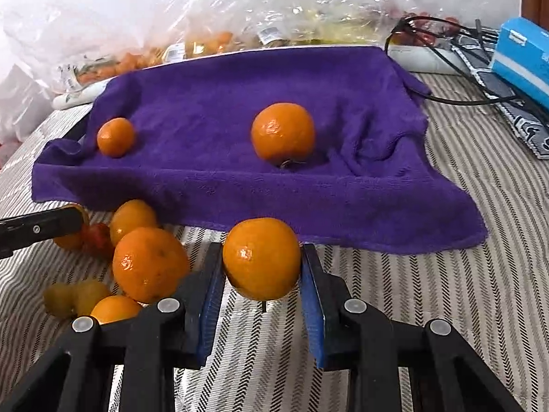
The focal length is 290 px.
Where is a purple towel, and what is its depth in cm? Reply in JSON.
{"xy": [368, 188], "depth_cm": 13.0}
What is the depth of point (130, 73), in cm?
35.2
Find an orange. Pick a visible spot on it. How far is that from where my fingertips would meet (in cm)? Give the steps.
Where the fingertips would meet: at (264, 257), depth ≈ 12.9 cm
Orange: at (260, 249), depth ≈ 10.0 cm
Ahead = object depth - fingertip depth = 10.0 - 12.9 = -2.9 cm
Right of the fingertips ≈ -0.2 cm
Down from the fingertips ≈ -1.1 cm
Distance = sqrt(ahead^2 + right^2 + down^2) = sqrt((-2.9)^2 + (-0.2)^2 + (-1.1)^2) = 3.1 cm
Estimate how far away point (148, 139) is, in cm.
26.9
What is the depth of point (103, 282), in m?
0.160
